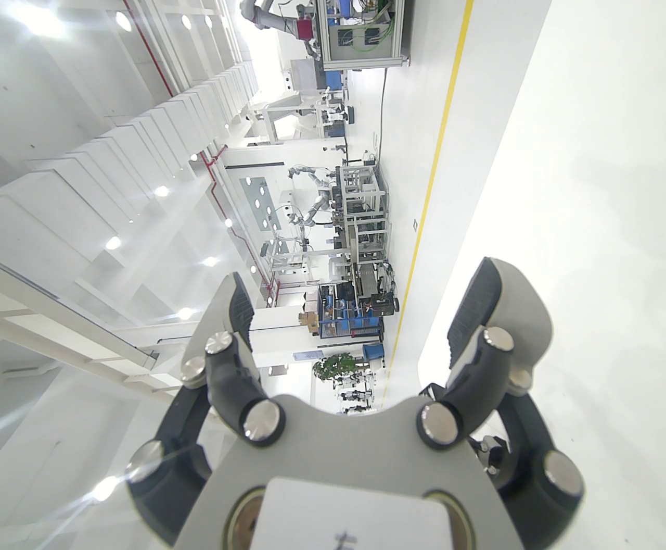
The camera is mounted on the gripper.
### How much distance separates the camera from pixel <84, 228>?
A. 0.91 m
B. 5.31 m
C. 2.95 m
D. 1.64 m
C

### I want to know how far pixel <165, 298> is from the camera.
A. 20.38 m
B. 7.72 m
C. 4.75 m
D. 12.54 m
C

### Is pixel <356, 150> in excess of 3 m from the lens?
A. Yes
B. No
A

### How far is it from pixel <596, 486> over to pixel <165, 298>?
A. 3.88 m
B. 1.56 m
C. 6.13 m
D. 2.46 m
C

### By how much does the camera's distance to pixel <541, 23> exceed its distance to pixel <585, 441>?
A. 2.26 m
B. 0.73 m
C. 1.29 m
B

